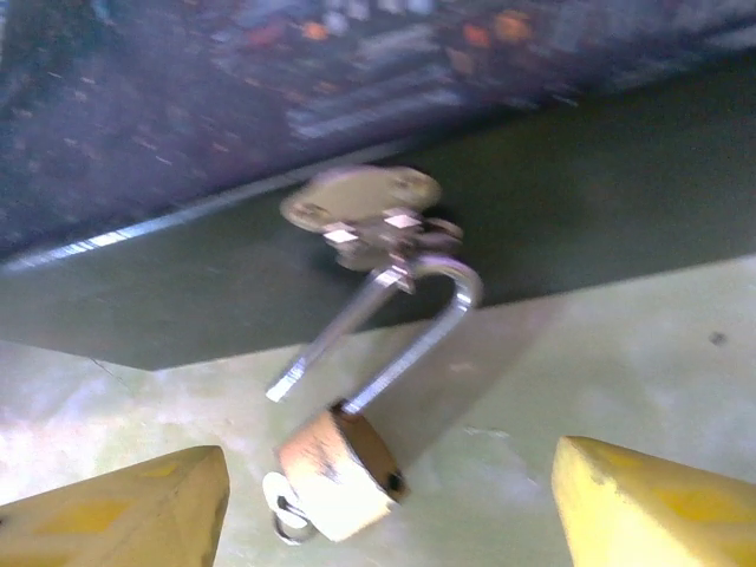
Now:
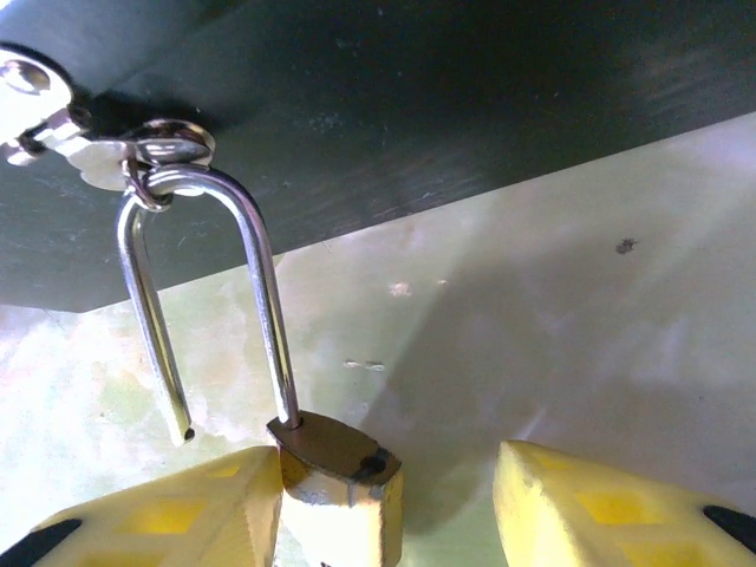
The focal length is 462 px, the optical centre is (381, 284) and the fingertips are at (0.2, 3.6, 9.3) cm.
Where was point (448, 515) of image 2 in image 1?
out of view
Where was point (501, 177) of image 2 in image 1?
[613, 276]
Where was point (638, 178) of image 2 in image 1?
[723, 286]
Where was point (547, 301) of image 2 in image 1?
[658, 380]
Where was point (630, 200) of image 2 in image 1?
[719, 303]
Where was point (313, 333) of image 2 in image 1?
[431, 400]
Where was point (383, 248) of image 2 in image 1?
[503, 328]
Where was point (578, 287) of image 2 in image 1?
[683, 370]
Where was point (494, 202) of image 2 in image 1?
[600, 295]
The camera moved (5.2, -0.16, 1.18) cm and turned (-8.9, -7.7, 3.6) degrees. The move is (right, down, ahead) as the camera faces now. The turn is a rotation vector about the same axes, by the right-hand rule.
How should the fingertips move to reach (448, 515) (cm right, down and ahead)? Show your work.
Same point in image 1: out of view, so can't triangulate
Estimated depth: about 9.8 cm
Right of the camera = (x - centre x) * depth / focal length = (448 - 381) * 9.8 / 462 = 1.4 cm
Down from the camera = (y - centre y) * depth / focal length = (515 - 284) * 9.8 / 462 = 4.9 cm
From the fingertips = (right, down, depth) - fingertips = (1.4, 4.9, 9.8) - (0.2, 3.6, 9.3) = (1.2, 1.3, 0.5) cm
Between the fingers? maybe
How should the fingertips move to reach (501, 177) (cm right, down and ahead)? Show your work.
Same point in image 1: (613, 276)
Lens distortion: small
Without the rotation = (613, 276) rotated by (8.9, 7.7, -3.6) degrees = (699, 181)
Parallax in x = 699 - 501 = 198 px
Pixels from centre = 699 - 381 = 318 px
Depth = (focal length * move right - pixels from centre * move ahead) / parallax = (462 * 5.2 - 318 * 1.18) / 198 = (2402.4 - 375.24) / 198 = 2027.16 / 198 = 10.2 cm
Right of the camera = (x - centre x) * depth / focal length = (501 - 381) * 10.2 / 462 = 2.6 cm
Down from the camera = (y - centre y) * depth / focal length = (177 - 284) * 10.2 / 462 = -2.4 cm
From the fingertips = (right, down, depth) - fingertips = (2.6, -2.4, 10.2) - (0.2, 3.6, 9.3) = (2.4, -6.0, 0.9) cm
Between the fingers? no
